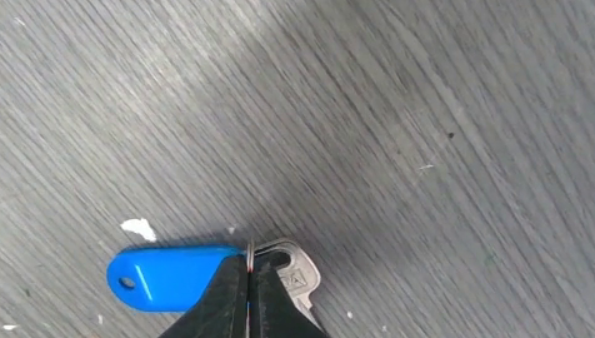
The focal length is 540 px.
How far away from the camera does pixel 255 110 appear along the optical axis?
0.465 feet

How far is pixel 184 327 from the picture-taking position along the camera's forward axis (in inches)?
3.69

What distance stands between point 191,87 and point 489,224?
88 millimetres

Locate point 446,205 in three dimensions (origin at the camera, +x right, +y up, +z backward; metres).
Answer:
(0.040, -0.010, -0.150)

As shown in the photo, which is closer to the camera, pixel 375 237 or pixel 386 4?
pixel 386 4

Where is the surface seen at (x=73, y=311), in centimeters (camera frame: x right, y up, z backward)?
(-7.2, -4.6, -16.7)

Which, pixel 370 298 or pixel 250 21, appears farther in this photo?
pixel 370 298

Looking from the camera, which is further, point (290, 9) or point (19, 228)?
point (19, 228)

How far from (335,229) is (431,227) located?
0.027 meters

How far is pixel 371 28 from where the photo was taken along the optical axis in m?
0.134

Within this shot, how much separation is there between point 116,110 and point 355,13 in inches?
2.60

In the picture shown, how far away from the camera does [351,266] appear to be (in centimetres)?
15.7

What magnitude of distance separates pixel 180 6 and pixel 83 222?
0.225 ft

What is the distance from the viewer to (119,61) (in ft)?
0.452

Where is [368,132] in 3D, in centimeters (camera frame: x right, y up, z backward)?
(1.8, 0.9, -14.3)

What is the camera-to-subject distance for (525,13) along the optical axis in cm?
13.2

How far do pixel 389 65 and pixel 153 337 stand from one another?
111 mm

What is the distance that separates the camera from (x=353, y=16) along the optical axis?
0.436 ft

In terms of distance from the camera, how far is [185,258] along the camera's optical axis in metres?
0.152

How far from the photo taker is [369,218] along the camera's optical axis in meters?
0.152
